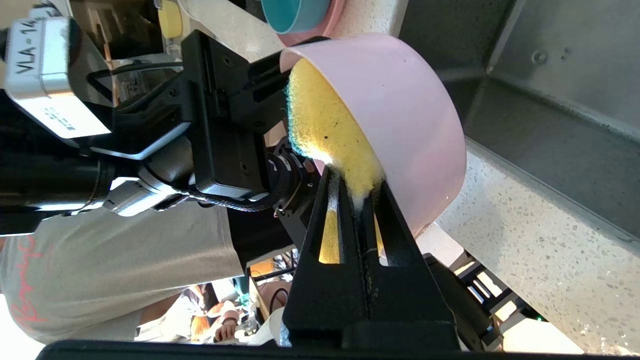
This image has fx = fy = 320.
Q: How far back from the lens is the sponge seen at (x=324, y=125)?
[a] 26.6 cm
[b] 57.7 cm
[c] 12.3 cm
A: [c]
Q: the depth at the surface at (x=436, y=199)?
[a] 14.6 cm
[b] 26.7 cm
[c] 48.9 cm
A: [a]
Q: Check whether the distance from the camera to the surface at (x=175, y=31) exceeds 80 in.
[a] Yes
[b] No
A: [b]
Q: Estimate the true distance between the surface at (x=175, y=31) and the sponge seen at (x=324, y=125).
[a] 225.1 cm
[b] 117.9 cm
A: [b]
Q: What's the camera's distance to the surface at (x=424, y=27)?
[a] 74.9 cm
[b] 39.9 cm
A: [b]
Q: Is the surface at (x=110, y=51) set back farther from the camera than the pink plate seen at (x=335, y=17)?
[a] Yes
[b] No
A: [a]
